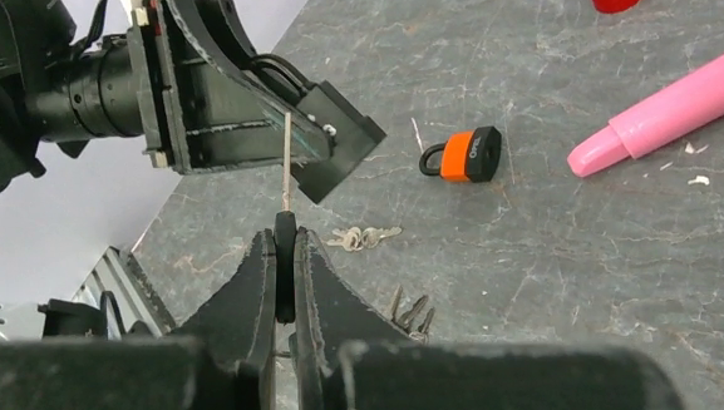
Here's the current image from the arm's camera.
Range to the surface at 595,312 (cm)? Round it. roughly 37 cm
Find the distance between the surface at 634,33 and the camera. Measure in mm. roughly 448 mm
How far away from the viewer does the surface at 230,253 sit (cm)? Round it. roughly 63 cm
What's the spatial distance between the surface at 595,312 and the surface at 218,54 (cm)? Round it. roughly 28 cm
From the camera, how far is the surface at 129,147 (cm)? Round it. roughly 79 cm
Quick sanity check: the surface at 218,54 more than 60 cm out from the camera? nope
